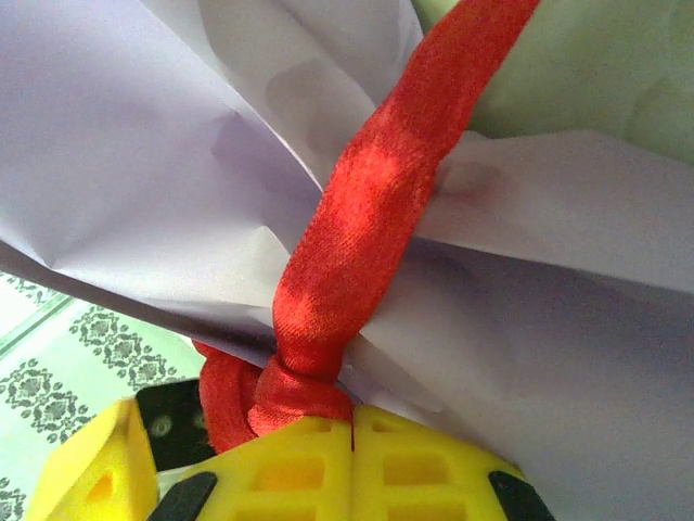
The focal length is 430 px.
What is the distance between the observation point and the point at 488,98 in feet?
0.308

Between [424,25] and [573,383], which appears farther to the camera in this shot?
[424,25]

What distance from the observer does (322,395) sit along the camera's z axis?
0.080 m

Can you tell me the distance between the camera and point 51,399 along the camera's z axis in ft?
2.283

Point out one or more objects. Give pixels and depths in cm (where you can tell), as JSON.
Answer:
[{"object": "paper", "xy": [140, 163]}, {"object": "ribbon", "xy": [357, 217], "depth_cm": 6.4}]

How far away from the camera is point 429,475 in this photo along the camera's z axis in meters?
0.071

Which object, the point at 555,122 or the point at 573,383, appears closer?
the point at 573,383

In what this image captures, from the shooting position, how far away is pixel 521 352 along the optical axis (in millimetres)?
69

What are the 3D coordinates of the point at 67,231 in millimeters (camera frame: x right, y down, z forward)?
(-77, -9, 116)

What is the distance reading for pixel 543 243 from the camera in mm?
61

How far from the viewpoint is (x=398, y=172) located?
60mm

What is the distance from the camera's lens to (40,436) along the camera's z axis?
0.671 m

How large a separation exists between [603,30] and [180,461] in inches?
7.97

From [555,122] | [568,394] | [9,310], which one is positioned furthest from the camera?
[9,310]

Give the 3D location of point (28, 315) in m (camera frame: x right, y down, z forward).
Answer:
(-0.534, 0.084, 0.707)

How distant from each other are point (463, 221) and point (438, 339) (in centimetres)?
2.0

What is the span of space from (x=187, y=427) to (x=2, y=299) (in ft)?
2.071

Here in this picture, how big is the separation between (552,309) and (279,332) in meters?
0.047
